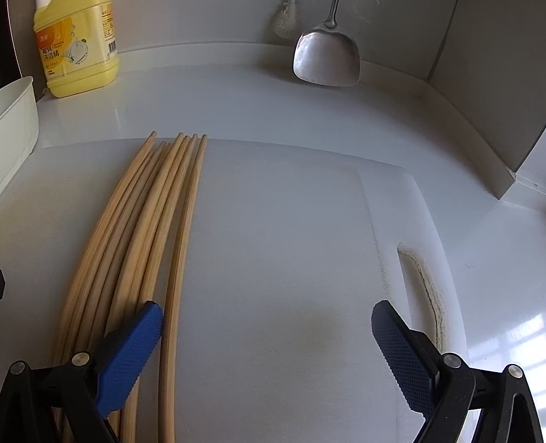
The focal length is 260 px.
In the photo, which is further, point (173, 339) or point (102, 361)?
point (173, 339)

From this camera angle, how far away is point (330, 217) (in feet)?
0.55

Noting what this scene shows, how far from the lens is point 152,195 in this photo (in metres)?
0.14

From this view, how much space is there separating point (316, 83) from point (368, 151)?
16.4 centimetres

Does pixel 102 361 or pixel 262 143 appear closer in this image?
pixel 102 361

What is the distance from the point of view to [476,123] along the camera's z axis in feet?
0.93

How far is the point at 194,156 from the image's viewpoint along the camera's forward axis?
18.8 cm

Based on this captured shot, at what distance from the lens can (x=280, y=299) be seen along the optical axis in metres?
0.13

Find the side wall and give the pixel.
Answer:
[499, 77]

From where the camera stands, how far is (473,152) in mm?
288

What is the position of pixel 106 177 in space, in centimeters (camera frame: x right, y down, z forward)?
(-12.7, -3.5, 16.8)

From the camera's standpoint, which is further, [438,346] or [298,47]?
[298,47]

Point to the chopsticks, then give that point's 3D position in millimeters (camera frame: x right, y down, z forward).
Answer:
(148,229), at (-70, 4, 135)

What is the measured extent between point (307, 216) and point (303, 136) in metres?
0.11

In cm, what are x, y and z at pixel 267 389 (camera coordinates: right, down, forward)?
(-0.2, 7.5, 9.9)

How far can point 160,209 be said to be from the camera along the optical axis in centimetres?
14.5

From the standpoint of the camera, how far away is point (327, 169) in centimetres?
19.7

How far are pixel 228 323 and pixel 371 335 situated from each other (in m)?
0.07

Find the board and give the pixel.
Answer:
[288, 267]

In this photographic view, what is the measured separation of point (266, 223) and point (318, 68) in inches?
10.80
